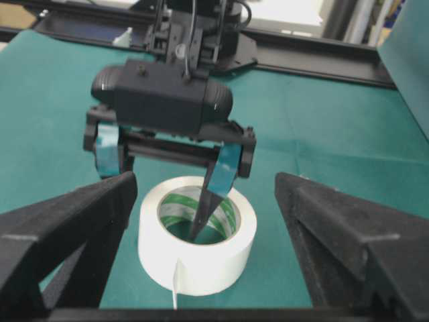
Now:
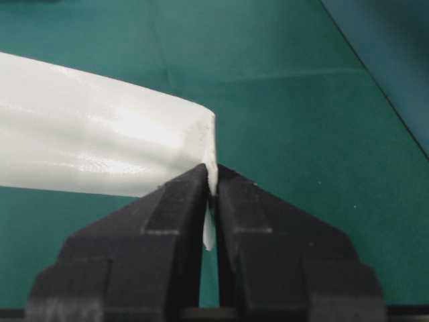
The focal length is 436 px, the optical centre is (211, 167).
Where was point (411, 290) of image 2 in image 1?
out of view
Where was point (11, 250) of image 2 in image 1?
[207, 226]
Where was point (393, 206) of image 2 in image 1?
out of view
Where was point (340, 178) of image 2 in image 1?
out of view
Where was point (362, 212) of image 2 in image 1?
out of view
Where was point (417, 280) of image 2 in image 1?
out of view
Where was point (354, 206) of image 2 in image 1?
out of view
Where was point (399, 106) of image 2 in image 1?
out of view
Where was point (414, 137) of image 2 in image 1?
out of view
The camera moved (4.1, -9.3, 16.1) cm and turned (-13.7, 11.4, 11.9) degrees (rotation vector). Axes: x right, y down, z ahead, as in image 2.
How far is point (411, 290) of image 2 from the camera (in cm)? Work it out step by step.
Same point in image 1: out of view, so can't triangulate
Estimated depth ≈ 30.1 cm
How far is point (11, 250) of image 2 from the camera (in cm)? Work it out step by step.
Same point in image 1: (207, 226)
Lens distortion: small
With the camera's turn undone = (207, 226) rotated by (13.7, -11.4, -11.9) degrees = (121, 130)
Disparity in y = 130 - 250 = -120 px
Pixels from centre = 130 - 167 = -37 px
Depth = (focal length · move down - pixels from centre · move ahead) / disparity = (436 · (-9.3) - (-37) · 16.1) / (-120) = (-4054.8 - (-595.7)) / (-120) = -3459.1 / (-120) = 28.8 cm
